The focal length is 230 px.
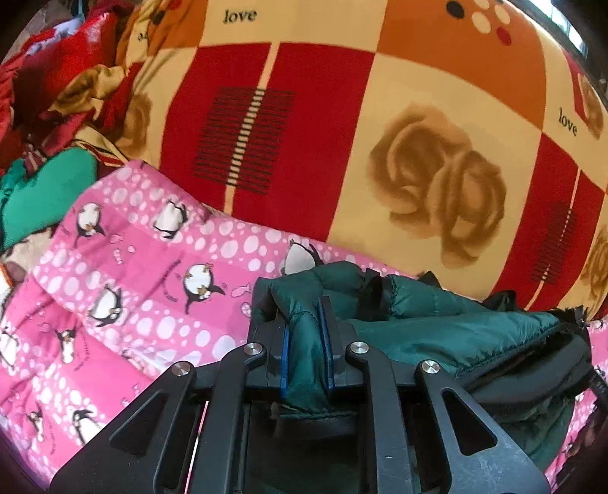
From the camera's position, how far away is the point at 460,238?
249 mm

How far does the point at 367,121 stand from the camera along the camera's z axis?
0.23 metres

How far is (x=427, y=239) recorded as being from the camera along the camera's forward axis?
0.848 ft

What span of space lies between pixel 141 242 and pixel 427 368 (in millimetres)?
301

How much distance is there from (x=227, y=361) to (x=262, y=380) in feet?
0.04

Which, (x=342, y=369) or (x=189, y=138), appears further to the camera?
(x=189, y=138)

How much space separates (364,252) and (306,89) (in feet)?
0.70

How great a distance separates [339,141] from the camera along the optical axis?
0.25 metres

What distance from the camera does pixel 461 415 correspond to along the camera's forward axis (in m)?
0.05

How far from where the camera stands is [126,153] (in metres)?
0.28

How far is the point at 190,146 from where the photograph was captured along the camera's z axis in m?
0.28

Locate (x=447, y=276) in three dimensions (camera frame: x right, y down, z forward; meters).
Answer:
(0.195, 0.036, 0.268)

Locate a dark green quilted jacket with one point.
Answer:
(448, 326)

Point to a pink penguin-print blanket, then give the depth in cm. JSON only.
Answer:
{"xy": [125, 288], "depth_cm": 20.1}

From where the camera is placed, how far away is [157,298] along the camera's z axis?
207mm

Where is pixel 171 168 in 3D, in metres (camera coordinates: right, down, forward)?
(-0.188, -0.117, 0.289)

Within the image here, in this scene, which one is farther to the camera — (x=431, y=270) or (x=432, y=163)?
(x=431, y=270)

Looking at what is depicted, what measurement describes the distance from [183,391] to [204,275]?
191mm

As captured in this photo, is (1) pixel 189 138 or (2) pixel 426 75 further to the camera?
(1) pixel 189 138
